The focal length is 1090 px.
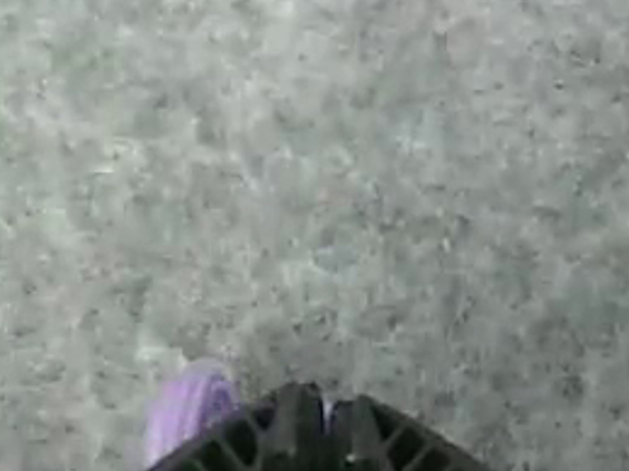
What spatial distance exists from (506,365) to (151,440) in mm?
47

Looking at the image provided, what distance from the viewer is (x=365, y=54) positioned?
0.493ft

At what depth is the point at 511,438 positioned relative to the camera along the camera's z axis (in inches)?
5.49

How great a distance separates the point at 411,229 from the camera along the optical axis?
0.477 ft

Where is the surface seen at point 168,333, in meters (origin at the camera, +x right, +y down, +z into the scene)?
(-0.019, 0.013, 0.145)

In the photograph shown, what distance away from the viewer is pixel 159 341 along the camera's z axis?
14.5cm

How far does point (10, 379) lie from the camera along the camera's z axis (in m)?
0.146

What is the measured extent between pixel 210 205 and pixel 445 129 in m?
0.033

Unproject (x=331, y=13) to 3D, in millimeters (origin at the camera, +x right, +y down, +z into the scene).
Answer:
(2, -31, 152)

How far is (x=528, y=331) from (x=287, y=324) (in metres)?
0.032

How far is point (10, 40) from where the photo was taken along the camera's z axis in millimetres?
154

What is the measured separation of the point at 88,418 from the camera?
0.473 feet

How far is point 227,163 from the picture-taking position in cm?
14.9

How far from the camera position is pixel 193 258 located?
147 millimetres

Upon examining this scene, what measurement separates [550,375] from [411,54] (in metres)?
0.047

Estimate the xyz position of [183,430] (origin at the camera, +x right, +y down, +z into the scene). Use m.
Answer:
(-0.016, 0.025, 0.140)

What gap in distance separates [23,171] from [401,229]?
0.051 metres
